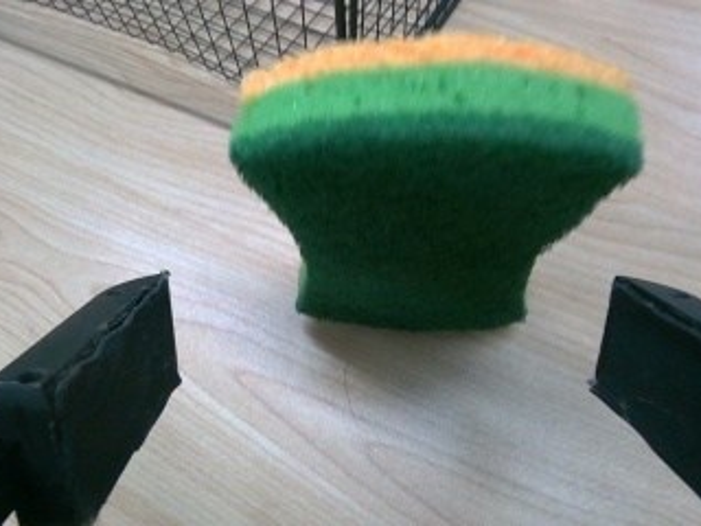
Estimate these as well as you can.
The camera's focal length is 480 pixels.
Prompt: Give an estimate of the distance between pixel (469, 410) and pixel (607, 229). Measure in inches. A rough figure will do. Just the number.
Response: 4

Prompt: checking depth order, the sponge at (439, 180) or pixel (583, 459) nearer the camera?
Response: sponge at (439, 180)

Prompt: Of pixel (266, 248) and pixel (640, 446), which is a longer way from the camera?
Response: pixel (266, 248)

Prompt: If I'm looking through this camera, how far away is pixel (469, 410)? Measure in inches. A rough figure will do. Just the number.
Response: 6

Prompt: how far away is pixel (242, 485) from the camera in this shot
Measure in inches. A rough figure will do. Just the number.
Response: 6

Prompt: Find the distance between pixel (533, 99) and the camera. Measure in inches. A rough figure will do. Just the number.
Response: 3

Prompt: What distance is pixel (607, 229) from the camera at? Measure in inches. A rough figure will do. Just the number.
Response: 7

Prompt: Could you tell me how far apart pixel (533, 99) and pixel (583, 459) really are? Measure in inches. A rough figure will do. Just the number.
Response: 5

